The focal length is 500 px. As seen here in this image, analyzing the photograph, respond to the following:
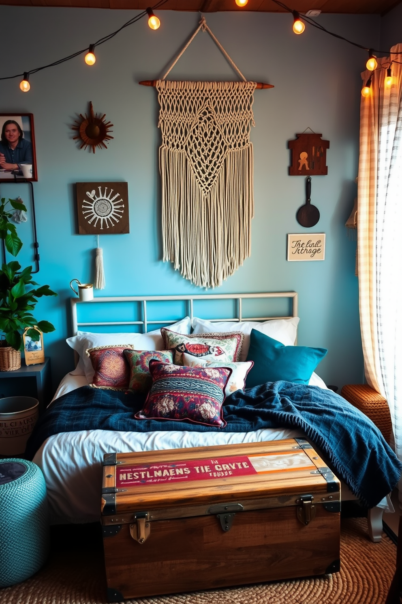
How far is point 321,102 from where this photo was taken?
3301 millimetres

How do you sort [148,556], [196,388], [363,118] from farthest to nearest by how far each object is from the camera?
1. [363,118]
2. [196,388]
3. [148,556]

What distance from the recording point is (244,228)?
334 cm

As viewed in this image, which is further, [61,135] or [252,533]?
[61,135]

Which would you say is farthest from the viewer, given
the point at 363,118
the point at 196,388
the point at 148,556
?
the point at 363,118

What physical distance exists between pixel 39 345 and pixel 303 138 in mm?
2159

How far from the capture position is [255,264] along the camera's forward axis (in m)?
3.41

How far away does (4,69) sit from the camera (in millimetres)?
3053

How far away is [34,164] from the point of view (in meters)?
3.13

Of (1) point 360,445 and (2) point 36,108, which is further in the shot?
(2) point 36,108

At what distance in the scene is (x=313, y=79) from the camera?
129 inches

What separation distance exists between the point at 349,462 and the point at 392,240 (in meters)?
1.32

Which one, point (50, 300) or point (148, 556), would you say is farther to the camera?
point (50, 300)

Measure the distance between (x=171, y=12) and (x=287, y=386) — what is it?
2363mm

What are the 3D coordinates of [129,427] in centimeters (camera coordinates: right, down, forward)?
(-34, 59, 237)

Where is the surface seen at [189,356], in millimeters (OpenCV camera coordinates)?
(-65, 306, 2846)

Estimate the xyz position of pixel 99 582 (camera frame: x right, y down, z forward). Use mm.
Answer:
(-423, 1171, 2100)

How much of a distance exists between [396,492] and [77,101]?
9.86ft

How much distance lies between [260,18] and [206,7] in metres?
0.37

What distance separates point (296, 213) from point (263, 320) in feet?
2.49

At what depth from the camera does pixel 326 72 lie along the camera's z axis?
3.27 metres

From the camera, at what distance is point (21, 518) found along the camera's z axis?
2.03 metres

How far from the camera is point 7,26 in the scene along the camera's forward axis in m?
3.02
